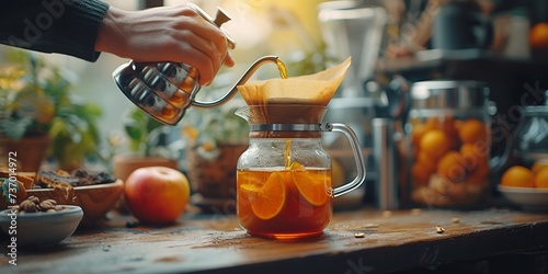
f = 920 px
How much extra distance from the camera does the jar with oranges at pixel column 448, row 144 have compared with the glass pitcher at pixel column 288, row 171? Answer: 33cm
How far is the surface at column 345, row 49 from me, looking through this camera? Answer: 168cm
Please identify which of the jar lid and the stainless steel kettle is nearest the camera. Answer: the stainless steel kettle
